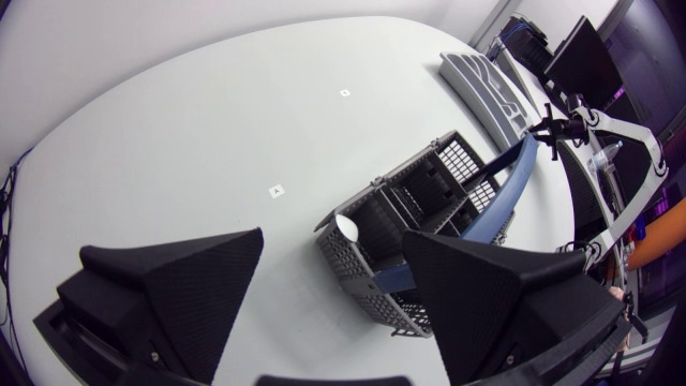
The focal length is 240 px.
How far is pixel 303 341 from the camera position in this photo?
245mm

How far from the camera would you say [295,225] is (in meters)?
0.311

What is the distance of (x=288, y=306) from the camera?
26.2 cm

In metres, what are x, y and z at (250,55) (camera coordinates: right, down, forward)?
(-0.169, -0.246, 0.435)

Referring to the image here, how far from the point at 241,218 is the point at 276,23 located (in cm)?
48.9

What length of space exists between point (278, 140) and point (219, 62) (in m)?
0.228

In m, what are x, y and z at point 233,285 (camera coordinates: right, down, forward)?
(-0.039, 0.044, 0.083)

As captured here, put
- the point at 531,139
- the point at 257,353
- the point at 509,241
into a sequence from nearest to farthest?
the point at 531,139 < the point at 257,353 < the point at 509,241

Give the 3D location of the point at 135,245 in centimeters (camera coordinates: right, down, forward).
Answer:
(-26.5, 9.4, 23.7)

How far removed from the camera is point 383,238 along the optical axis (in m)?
0.263

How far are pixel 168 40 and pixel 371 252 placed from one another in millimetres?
547

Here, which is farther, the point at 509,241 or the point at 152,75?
the point at 509,241

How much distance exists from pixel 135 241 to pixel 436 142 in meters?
0.415

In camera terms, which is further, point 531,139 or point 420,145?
point 420,145

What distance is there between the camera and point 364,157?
387mm

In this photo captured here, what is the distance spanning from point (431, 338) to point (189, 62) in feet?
2.132

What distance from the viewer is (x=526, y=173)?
0.496 feet

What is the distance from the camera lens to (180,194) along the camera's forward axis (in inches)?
11.28

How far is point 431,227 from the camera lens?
0.245 meters

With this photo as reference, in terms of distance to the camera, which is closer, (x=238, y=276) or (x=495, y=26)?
(x=238, y=276)

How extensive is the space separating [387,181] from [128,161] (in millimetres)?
379

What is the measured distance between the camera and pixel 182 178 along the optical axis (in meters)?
0.297

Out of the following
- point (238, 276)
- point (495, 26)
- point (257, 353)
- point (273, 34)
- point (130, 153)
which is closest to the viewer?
point (238, 276)
